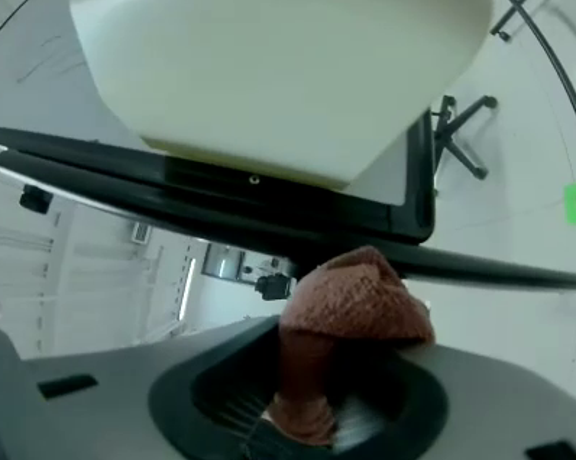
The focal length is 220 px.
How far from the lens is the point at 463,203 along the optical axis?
976 mm

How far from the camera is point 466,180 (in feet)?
3.131

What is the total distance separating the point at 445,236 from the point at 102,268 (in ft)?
10.403

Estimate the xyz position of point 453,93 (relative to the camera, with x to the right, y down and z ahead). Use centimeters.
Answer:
(104.7, -84.5, 99.2)

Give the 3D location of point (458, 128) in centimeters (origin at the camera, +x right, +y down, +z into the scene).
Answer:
(93.8, -54.5, 91.7)

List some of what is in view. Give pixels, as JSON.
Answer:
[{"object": "reddish-brown cloth", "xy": [348, 294]}]

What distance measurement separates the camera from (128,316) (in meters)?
2.536

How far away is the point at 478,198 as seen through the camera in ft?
2.862

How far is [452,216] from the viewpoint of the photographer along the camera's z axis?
1066 mm

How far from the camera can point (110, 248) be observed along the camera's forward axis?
214.4 cm

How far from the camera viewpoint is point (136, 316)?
2.731m

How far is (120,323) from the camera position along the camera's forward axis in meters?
2.399
